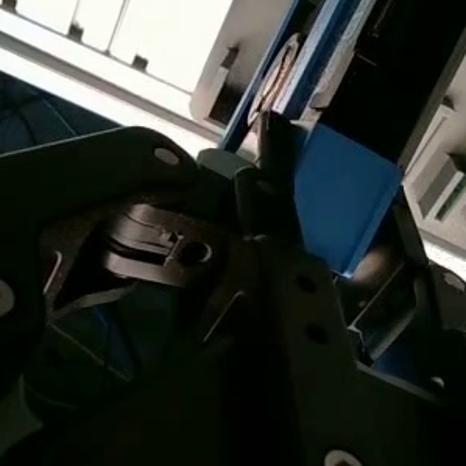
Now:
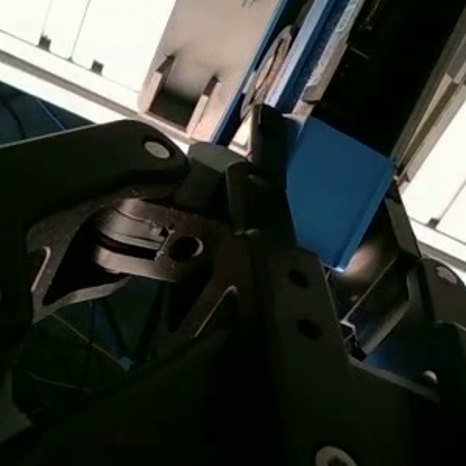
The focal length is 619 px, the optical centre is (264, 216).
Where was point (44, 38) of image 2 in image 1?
[75, 26]
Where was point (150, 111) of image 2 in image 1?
[210, 116]
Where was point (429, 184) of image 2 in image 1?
out of view
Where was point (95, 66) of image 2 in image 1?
[138, 61]
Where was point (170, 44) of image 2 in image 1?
[234, 33]
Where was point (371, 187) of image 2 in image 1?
moved
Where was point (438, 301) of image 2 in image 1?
on the gripper
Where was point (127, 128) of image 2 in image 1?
on the gripper
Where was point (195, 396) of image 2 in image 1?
on the gripper
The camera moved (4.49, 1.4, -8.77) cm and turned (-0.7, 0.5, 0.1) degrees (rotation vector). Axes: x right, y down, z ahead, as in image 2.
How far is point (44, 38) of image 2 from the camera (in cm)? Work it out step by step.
Match in image 1: (75, 26)
Lens distortion: small
Corrected for the turn = (75, 26) rotated by (0.7, -0.5, -0.1) degrees = (68, 18)
Parallax in x = 68 - 44 = 24 px
Pixels from centre = 68 - 264 = -196 px
Depth = (focal length * move right - pixels from centre * move ahead) / parallax = (619 * 4.49 - (-196) * (-8.77)) / 24 = (2779.31 - 1718.92) / 24 = 1060.39 / 24 = 44.2 cm
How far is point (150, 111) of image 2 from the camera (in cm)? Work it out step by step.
Match in image 1: (210, 116)
Lens distortion: small
Corrected for the turn = (210, 116) rotated by (0.7, -0.5, -0.1) degrees = (204, 108)
Parallax in x = 204 - 150 = 54 px
Pixels from centre = 204 - 264 = -60 px
Depth = (focal length * move right - pixels from centre * move ahead) / parallax = (619 * 4.49 - (-60) * (-8.77)) / 54 = (2779.31 - 526.2) / 54 = 2253.11 / 54 = 41.7 cm
